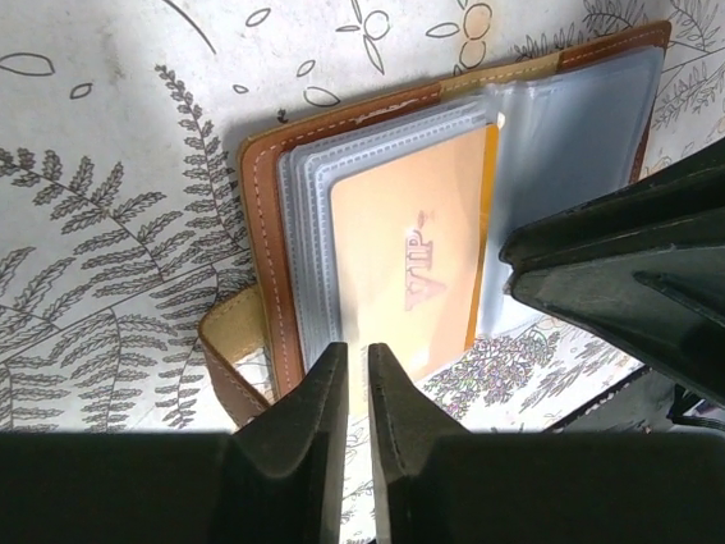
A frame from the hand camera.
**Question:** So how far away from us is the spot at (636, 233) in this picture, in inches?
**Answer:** 6.0 inches

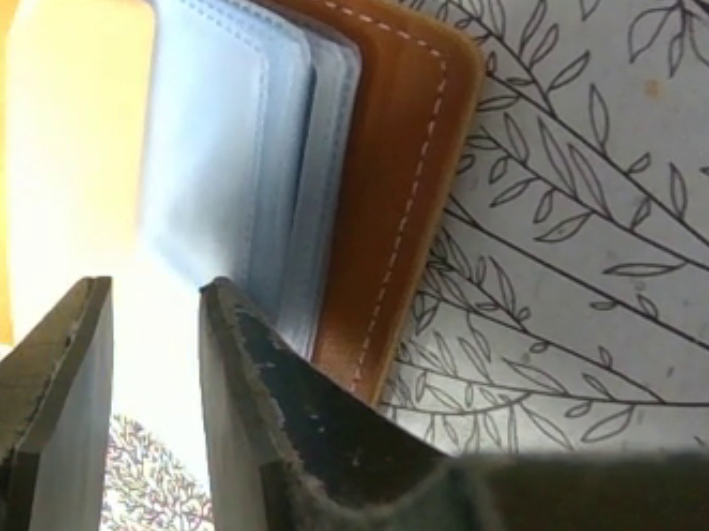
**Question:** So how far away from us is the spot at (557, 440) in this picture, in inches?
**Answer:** 5.2 inches

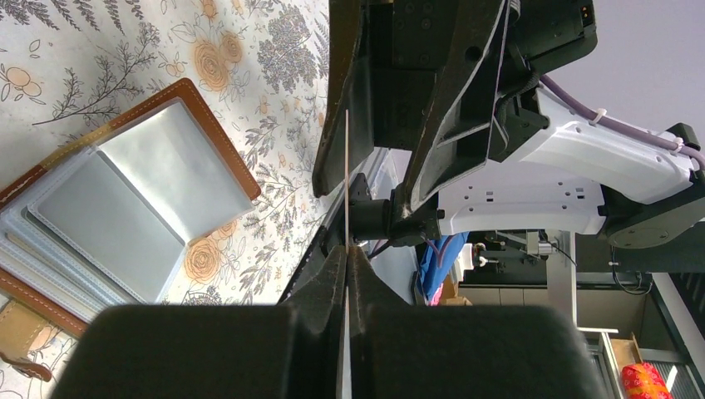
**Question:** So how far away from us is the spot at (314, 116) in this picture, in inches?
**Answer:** 19.7 inches

